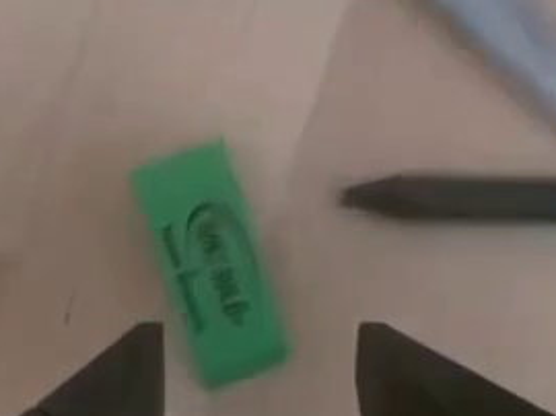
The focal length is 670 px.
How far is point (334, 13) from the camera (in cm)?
13.1
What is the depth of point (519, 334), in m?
0.149
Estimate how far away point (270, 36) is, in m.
0.130
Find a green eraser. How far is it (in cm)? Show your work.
Position in the image: (190, 194)
Edge pixels: (177, 155), (251, 376)
Span in the image = √((251 - 177)² + (376 - 155)²) = 233 px
Physical span ≈ 4.7 cm
Depth = focal length × physical span / span in the image = 670 × 4.7 / 233 = 13.5 cm
